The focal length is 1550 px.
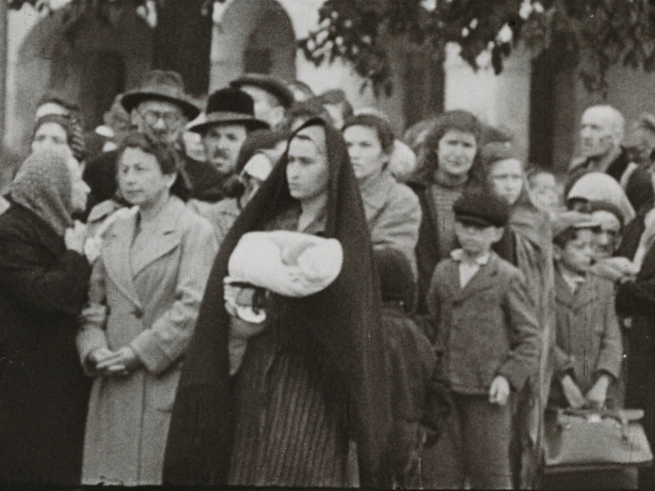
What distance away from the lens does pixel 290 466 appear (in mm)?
6602

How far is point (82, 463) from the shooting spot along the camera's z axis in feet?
23.1

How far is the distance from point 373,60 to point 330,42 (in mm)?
241

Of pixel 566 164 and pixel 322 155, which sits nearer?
pixel 322 155

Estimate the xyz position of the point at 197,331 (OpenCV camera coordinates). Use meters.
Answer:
(-0.57, 0.37, 6.75)

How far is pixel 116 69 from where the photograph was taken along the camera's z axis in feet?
25.4

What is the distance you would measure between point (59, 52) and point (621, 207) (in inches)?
115

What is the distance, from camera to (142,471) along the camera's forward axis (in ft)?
23.0

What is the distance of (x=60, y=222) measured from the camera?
23.0ft

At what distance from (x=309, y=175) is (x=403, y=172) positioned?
850mm

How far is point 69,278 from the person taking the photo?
687 centimetres

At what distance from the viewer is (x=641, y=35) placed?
25.8ft

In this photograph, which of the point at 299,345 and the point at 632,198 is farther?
the point at 632,198

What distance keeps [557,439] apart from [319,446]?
1489 millimetres

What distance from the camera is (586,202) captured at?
7715 millimetres

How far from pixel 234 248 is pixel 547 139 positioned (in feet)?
6.48

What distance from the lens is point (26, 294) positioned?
6867 millimetres

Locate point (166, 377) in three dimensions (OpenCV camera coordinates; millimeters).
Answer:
(-723, 592, 6930)

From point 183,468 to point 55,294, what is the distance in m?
0.96

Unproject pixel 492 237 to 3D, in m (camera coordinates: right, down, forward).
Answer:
(0.78, -0.04, 7.26)
